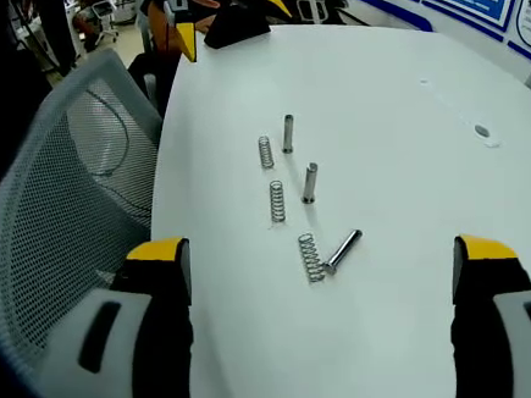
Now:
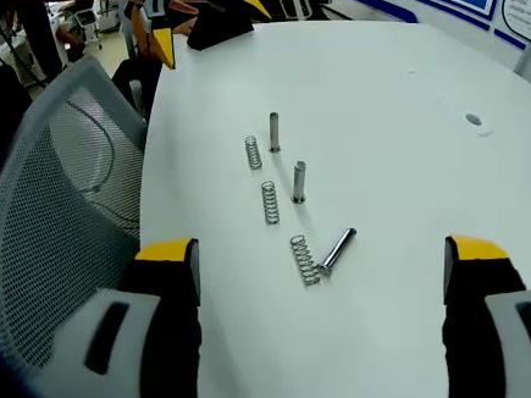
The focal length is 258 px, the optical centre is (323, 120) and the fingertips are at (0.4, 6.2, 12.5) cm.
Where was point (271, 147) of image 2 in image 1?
[284, 147]
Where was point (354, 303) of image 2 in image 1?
[357, 302]
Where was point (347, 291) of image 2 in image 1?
[351, 290]
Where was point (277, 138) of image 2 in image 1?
[291, 139]
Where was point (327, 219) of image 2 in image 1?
[334, 219]
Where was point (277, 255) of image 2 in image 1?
[284, 252]
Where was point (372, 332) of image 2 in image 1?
[373, 331]
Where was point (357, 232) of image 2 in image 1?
[363, 234]
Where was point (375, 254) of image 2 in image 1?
[381, 256]
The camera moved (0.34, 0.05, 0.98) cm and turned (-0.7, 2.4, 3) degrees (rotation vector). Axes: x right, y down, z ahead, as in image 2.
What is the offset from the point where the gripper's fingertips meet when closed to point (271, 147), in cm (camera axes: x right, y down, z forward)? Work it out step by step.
Match in image 1: (284, 147)
Lens distortion: small
With the camera's turn undone = (284, 147) rotated by (0.7, -2.4, -3) degrees = (274, 146)
Parallax in x = 274 - 271 = 3 px, too small to triangulate
Estimated depth: about 34.7 cm
Right of the camera = (x - centre x) * depth / focal length = (271 - 323) * 34.7 / 258 = -7.0 cm
Down from the camera = (y - centre y) * depth / focal length = (147 - 120) * 34.7 / 258 = 3.6 cm
From the fingertips = (right, down, depth) - fingertips = (-7.0, 3.6, 34.7) - (0.4, 6.2, 12.5) = (-7.4, -2.6, 22.2) cm
Between the fingers? no
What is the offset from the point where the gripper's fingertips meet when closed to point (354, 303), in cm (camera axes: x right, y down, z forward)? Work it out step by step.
Match in image 1: (357, 302)
Lens distortion: too large to triangulate
Estimated depth: about 19.3 cm
Right of the camera: about 2.9 cm
Down from the camera: about 16.9 cm
From the fingertips = (right, down, depth) - fingertips = (2.9, 16.9, 19.3) - (0.4, 6.2, 12.5) = (2.5, 10.7, 6.8) cm
Between the fingers? no
